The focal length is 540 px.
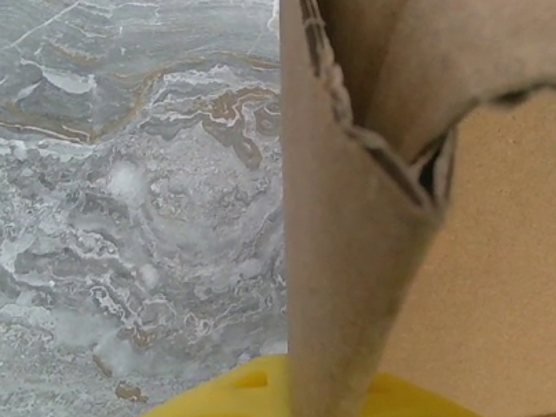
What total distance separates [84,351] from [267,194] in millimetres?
97

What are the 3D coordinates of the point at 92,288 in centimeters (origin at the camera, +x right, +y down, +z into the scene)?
(-7.3, 3.1, 21.6)

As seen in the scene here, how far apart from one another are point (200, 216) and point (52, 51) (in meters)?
0.129

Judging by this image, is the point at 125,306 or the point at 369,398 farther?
the point at 125,306

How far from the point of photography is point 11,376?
19.9 centimetres

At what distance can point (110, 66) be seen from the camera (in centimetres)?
27.8

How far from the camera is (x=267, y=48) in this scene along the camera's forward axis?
288 mm

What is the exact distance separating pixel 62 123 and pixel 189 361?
0.131 meters

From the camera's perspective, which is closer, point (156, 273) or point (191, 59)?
point (156, 273)

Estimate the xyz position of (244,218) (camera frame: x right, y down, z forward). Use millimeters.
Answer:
(-14, 4, 235)

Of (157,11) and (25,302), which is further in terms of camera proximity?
(157,11)

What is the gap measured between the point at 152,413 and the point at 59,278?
161mm

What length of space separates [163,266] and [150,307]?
0.018 metres

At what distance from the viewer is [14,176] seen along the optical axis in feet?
0.792

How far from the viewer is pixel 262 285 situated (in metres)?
0.219

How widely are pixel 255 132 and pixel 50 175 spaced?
0.308ft

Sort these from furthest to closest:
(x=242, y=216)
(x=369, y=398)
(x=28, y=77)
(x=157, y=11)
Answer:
(x=157, y=11)
(x=28, y=77)
(x=242, y=216)
(x=369, y=398)

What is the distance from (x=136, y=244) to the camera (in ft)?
0.745

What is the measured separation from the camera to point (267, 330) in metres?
0.210

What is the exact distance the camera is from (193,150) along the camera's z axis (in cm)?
25.3

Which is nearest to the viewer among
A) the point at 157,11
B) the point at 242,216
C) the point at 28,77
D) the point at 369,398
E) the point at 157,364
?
the point at 369,398

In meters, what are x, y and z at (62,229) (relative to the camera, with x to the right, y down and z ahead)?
(-0.090, 0.008, 0.229)

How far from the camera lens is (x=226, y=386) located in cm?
8.0
